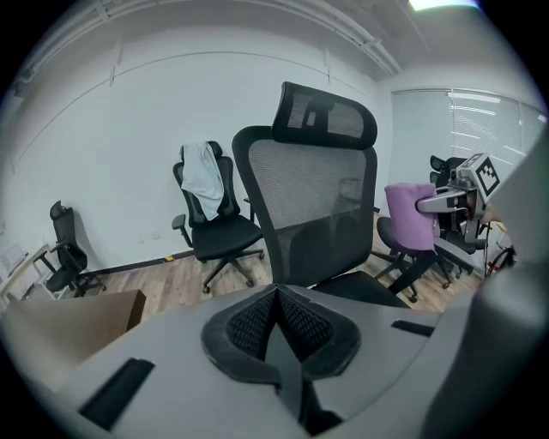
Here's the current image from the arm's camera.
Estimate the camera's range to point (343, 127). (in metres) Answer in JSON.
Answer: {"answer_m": 0.317}
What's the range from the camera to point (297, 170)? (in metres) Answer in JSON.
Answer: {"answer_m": 0.342}
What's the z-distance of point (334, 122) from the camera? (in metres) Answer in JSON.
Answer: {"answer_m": 0.307}
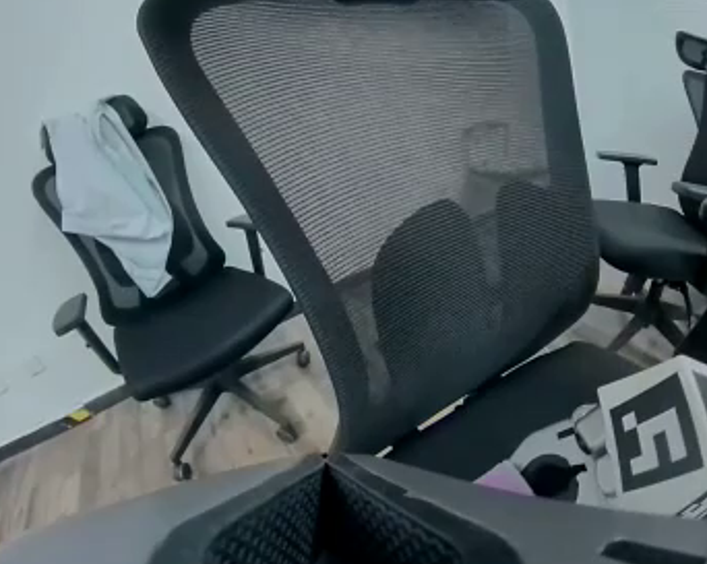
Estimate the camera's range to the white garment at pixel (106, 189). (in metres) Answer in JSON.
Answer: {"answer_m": 0.774}
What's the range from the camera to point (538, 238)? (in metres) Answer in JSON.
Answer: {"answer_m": 0.368}
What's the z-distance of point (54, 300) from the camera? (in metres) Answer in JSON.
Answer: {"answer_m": 0.891}
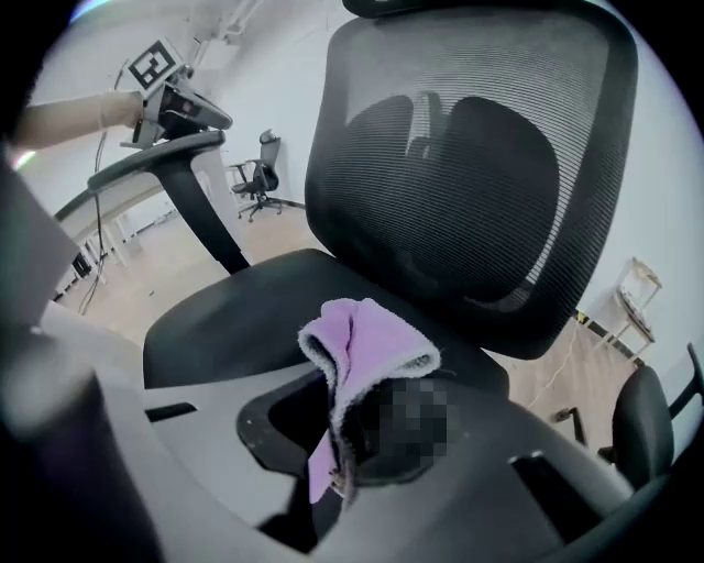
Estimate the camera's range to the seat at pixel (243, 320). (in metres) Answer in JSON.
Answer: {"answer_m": 0.228}
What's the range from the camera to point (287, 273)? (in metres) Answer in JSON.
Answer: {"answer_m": 0.316}
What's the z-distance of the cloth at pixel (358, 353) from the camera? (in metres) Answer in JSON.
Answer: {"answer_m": 0.088}
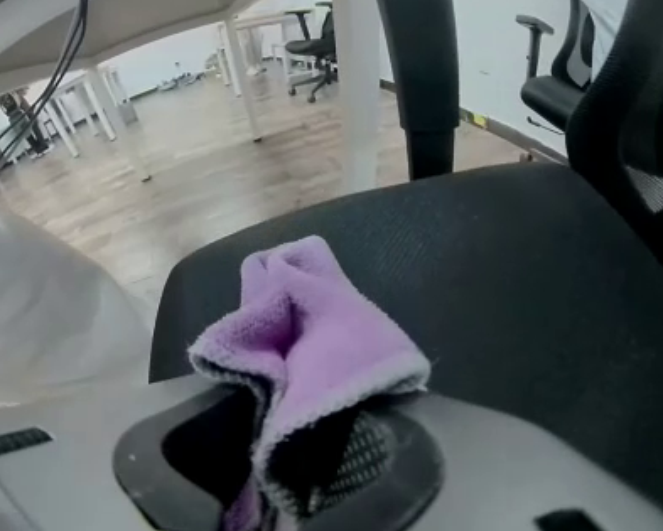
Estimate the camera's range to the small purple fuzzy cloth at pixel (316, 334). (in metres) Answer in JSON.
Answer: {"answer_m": 0.096}
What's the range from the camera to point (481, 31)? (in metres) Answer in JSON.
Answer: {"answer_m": 0.987}
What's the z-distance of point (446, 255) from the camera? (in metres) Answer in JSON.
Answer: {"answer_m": 0.152}
